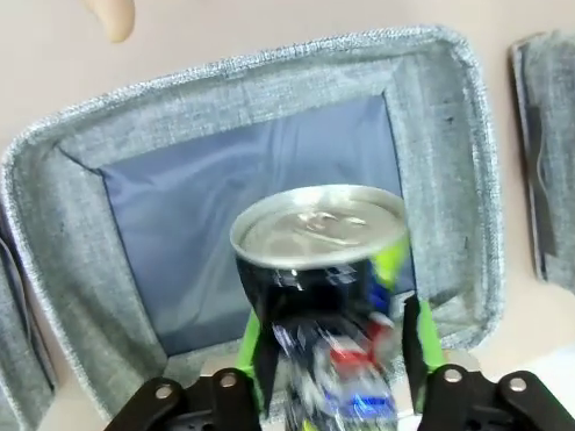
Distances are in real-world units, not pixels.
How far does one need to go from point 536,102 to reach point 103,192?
1.093ft

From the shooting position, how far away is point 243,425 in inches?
3.35

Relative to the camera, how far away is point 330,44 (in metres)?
0.206

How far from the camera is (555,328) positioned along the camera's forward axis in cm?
36.8

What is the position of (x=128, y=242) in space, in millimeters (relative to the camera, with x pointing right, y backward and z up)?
(-117, -294, -19)

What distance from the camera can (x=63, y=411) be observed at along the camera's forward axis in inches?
12.67

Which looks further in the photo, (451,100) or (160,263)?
(160,263)

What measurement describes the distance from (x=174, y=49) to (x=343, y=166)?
148 millimetres

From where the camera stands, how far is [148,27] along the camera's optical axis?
27.0 centimetres

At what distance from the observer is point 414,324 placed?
122mm

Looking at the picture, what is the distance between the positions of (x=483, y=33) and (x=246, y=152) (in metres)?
0.216

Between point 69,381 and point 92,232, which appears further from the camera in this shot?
point 69,381

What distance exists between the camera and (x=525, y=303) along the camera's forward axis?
1.162 feet

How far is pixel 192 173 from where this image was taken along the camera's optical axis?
29.0 centimetres

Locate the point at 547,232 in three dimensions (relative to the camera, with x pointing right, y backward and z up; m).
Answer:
(0.222, -0.313, -0.015)

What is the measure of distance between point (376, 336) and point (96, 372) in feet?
0.696

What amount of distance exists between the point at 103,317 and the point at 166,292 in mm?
52

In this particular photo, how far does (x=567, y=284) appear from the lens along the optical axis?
0.296 metres

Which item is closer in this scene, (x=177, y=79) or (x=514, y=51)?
(x=177, y=79)

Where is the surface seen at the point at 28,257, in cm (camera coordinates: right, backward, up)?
(-14.6, -20.5, -2.3)

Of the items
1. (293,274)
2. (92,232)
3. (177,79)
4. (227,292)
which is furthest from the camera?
(227,292)

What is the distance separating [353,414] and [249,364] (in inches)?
1.22

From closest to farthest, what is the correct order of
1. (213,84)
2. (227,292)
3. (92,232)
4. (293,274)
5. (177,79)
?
1. (293,274)
2. (177,79)
3. (213,84)
4. (92,232)
5. (227,292)
